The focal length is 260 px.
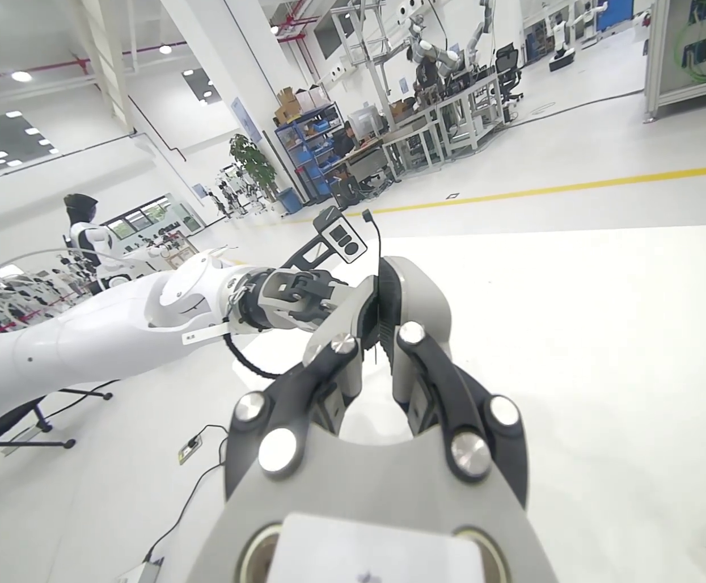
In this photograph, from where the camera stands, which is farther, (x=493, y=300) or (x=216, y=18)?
(x=216, y=18)

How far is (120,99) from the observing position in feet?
18.164

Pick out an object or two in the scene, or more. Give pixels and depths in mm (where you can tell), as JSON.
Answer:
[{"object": "tabletop", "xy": [559, 311], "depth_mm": 354}, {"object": "thin black zip tie", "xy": [379, 248]}]

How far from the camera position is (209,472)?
1.362 metres

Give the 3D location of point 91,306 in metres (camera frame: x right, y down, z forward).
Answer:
(-0.294, 0.014, 0.321)

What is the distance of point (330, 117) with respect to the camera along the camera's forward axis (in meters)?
4.872

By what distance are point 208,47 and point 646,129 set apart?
6277 mm

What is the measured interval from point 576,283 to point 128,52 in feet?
29.129

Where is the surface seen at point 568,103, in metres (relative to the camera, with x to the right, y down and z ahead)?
(3.088, -2.687, 3.130)

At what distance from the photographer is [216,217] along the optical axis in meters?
6.714

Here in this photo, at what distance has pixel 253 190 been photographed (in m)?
6.121

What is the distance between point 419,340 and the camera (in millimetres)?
85

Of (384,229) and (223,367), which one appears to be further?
(384,229)

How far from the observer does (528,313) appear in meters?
0.377

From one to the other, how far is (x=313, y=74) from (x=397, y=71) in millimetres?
2523

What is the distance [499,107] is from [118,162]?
759.6 centimetres

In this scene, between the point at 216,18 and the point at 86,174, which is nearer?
the point at 216,18

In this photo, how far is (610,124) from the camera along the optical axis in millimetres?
2165
